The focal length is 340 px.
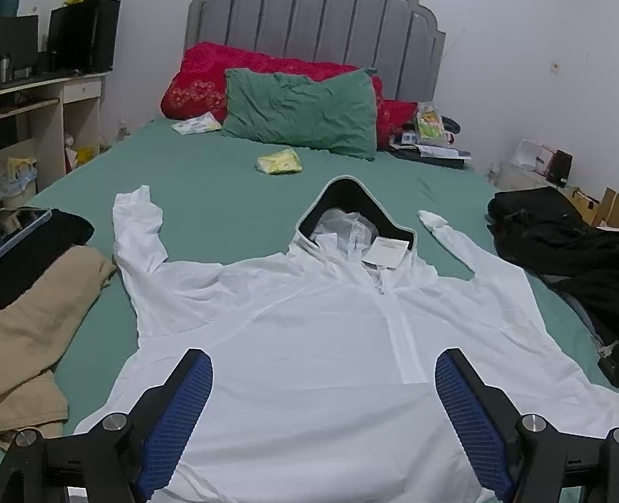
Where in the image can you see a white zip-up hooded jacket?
(328,341)

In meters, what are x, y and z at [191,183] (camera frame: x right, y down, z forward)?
(-0.283, -0.163, 0.785)

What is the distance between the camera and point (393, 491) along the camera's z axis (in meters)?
0.213

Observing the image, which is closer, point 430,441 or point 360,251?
point 430,441

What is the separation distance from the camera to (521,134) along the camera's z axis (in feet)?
6.646

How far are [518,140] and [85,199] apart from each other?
2525 mm

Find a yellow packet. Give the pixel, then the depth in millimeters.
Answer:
[280,162], 932 millimeters

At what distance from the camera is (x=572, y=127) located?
198.2 centimetres

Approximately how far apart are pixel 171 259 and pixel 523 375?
0.533m

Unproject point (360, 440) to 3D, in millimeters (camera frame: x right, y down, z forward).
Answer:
(41, 153, 248)

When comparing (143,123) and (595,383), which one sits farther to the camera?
(143,123)

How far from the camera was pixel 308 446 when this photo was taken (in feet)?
0.812

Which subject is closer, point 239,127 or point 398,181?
point 398,181

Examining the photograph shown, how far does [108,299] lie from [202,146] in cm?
82.5

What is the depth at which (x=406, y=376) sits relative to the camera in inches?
14.26

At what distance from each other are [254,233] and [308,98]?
834 millimetres

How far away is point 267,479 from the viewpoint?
216mm

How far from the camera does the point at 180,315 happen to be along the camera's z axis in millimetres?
387

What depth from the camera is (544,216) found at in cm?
69.2

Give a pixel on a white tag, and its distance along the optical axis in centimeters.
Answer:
(384, 251), 58.6 centimeters

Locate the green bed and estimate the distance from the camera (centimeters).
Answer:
(227, 184), 80.7 centimeters
